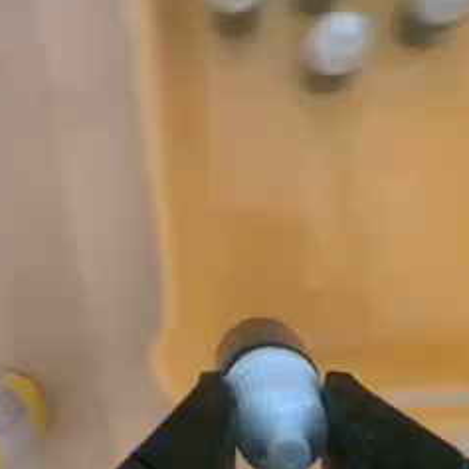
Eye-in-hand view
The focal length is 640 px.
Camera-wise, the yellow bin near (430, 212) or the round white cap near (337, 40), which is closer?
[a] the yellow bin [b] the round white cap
[b] the round white cap

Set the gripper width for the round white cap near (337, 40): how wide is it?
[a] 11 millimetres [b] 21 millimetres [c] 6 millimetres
[b] 21 millimetres

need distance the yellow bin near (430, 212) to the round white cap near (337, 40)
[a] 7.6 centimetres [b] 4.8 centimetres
[a] 7.6 centimetres

